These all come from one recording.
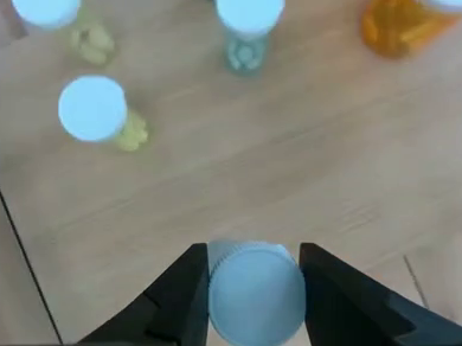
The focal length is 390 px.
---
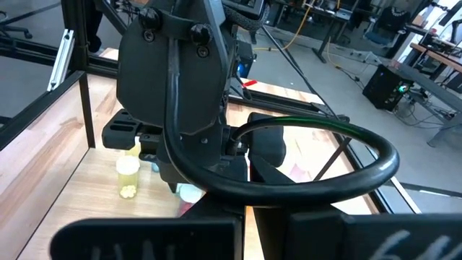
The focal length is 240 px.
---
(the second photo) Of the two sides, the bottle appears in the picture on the left.
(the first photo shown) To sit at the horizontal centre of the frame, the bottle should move left.
